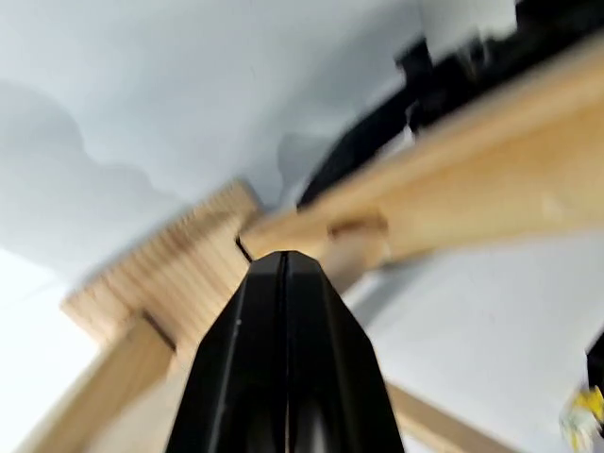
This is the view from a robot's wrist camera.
From where the picture was taken, the spot at x=192, y=85 is about 8.3 in away.
Measured in 3D, the distance from the spot at x=19, y=350 to the spot at x=496, y=130 is 10.6 in.
Seen from the camera, the spot at x=34, y=174 lies at a depth of 7.0 in.
From the camera's viewpoint, the farther of the spot at x=496, y=130 and the spot at x=19, y=350 is the spot at x=19, y=350.
The 3D distance between the spot at x=422, y=154 and the spot at x=34, y=174 comes to 8.6 in.
Along the camera's viewing axis, the spot at x=422, y=154 is 3.4 in out.
